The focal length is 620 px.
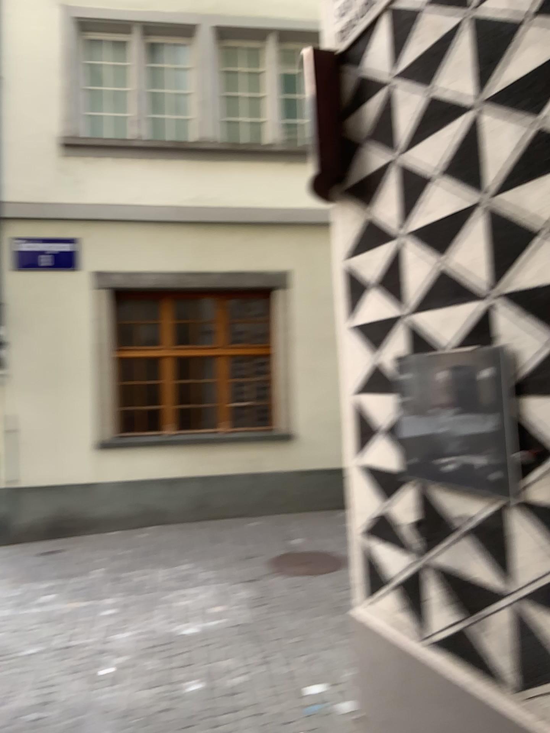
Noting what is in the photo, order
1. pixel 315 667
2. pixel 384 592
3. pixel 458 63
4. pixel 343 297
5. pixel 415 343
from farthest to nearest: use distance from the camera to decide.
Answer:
pixel 315 667 → pixel 343 297 → pixel 384 592 → pixel 415 343 → pixel 458 63

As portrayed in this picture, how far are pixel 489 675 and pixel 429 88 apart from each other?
66.9 inches

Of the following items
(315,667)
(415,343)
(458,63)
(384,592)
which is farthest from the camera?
(315,667)

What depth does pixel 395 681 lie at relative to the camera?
2061 millimetres

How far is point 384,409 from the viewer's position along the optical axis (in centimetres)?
213

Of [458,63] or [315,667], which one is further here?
[315,667]

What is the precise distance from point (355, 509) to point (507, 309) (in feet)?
3.35

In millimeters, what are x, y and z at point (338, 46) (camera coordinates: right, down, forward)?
(240, -1235, 2393)

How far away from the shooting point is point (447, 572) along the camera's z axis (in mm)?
1833

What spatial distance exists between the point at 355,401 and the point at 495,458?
2.41 ft

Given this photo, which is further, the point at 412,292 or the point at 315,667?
the point at 315,667

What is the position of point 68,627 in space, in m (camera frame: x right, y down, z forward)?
(-1.48, 1.87, 4.40)

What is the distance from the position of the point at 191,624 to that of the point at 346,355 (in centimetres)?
281

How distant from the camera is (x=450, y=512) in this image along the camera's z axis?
182 cm

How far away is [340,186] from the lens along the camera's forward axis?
2.39m

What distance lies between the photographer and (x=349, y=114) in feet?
7.68

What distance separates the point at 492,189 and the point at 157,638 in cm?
366

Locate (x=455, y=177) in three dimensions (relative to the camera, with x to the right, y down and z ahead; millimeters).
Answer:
(512, -534, 1763)

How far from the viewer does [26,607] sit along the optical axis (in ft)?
15.9

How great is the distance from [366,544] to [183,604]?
298 centimetres

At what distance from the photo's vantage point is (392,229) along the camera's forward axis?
207 cm

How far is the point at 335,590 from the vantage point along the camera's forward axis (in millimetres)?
4871

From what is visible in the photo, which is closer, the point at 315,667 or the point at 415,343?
the point at 415,343
